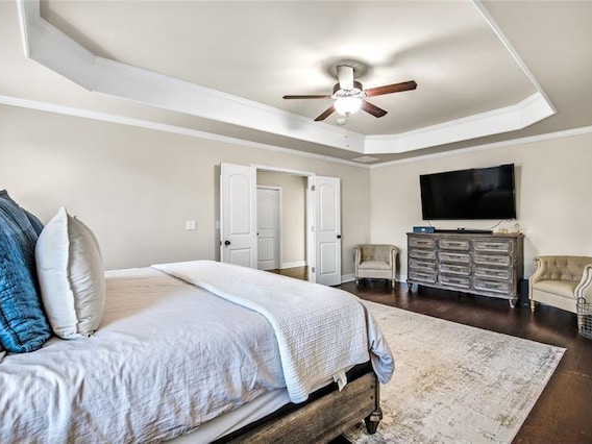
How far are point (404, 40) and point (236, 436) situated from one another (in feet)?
9.40

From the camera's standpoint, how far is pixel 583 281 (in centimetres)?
344

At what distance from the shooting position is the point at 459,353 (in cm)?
283

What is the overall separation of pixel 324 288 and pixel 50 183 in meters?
3.07

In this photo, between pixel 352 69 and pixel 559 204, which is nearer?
pixel 352 69

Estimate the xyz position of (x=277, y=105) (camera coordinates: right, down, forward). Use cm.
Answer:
(-23, -144, 383)

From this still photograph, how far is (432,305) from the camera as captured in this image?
4394 millimetres

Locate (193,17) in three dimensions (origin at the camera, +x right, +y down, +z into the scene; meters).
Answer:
(-0.74, -1.48, 2.21)

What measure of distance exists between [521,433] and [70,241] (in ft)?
8.44

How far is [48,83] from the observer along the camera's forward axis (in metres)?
2.67

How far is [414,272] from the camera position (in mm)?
5326

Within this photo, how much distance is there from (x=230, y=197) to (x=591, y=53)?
3.83m

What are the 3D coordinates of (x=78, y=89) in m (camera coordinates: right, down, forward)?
(-1.96, -1.20, 2.74)

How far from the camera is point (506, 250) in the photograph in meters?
4.36

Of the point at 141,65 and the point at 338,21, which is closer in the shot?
the point at 338,21

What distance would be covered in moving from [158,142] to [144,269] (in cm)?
180

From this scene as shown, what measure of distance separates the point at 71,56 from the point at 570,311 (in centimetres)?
551

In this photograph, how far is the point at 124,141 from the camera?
354 centimetres

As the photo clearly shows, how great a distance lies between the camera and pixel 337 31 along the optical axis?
2383mm

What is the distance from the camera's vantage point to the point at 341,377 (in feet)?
5.10

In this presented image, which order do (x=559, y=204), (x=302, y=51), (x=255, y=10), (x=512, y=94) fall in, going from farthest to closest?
(x=559, y=204) > (x=512, y=94) > (x=302, y=51) > (x=255, y=10)

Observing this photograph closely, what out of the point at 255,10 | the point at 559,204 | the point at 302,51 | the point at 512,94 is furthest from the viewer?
the point at 559,204

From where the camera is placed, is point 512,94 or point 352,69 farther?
point 512,94
